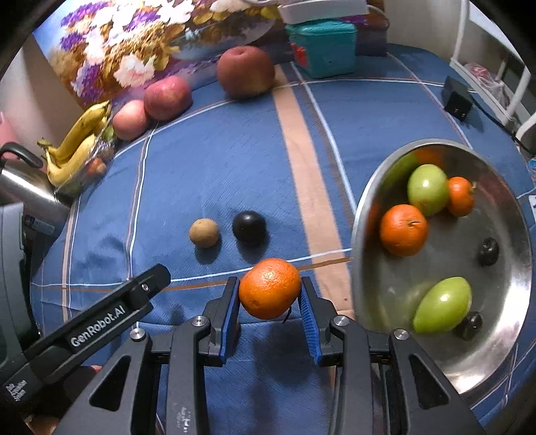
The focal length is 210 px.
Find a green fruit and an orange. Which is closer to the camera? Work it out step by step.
Green fruit: pixel (427, 184), depth ≈ 11.9 cm
Orange: pixel (268, 289), depth ≈ 9.8 cm
Comparison: 9.8 < 11.9
Closer: orange
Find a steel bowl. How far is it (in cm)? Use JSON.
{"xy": [389, 286], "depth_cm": 13.7}
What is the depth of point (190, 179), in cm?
20.9
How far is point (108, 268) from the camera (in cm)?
20.4
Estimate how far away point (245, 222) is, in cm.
15.6
